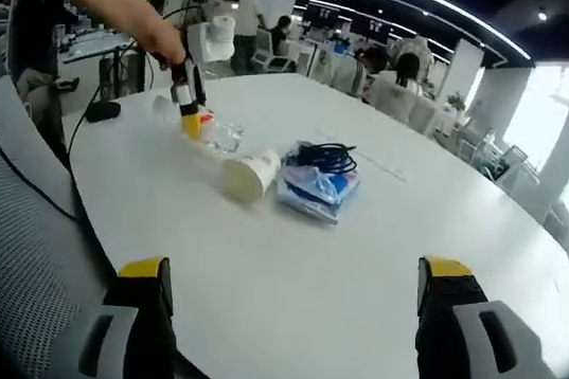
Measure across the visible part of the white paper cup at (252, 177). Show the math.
Real span ≈ 6.3 cm
Opposite edges: (247, 156), (258, 199)
Apparent span = √((258 − 247)² + (199 − 156)²) = 44 px
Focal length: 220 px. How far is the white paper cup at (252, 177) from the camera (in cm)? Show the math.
Distance from the camera = focal length × real span / apparent span = 220 × 6.3 / 44 = 31.5 cm
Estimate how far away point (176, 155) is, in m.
0.364
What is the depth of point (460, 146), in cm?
208.3
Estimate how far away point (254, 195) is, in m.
0.314
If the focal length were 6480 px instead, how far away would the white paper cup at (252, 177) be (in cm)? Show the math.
Distance from the camera = focal length × real span / apparent span = 6480 × 6.3 / 44 = 927.8 cm
